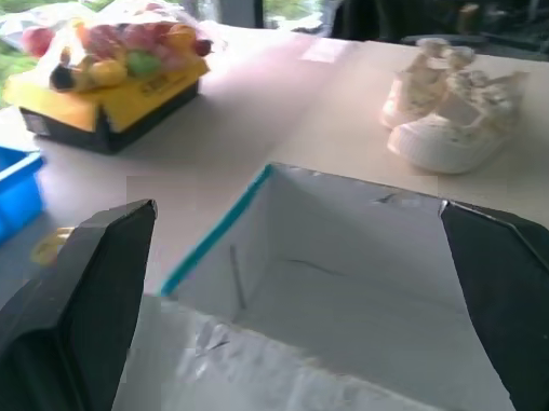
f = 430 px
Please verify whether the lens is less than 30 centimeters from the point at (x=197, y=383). yes
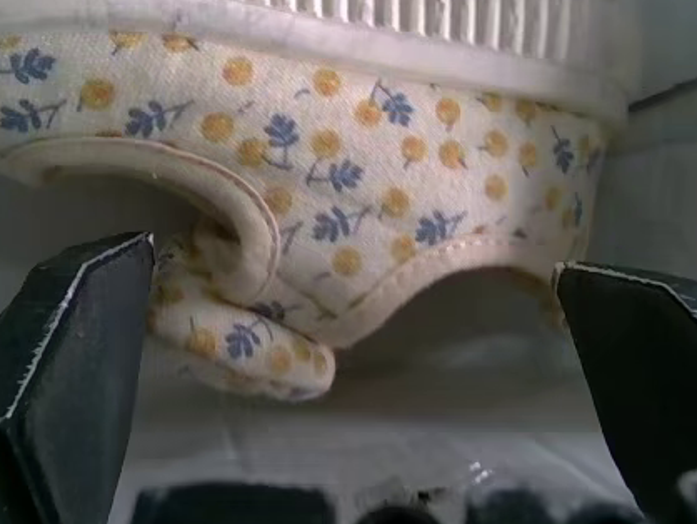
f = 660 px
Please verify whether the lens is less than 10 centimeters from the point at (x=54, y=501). yes
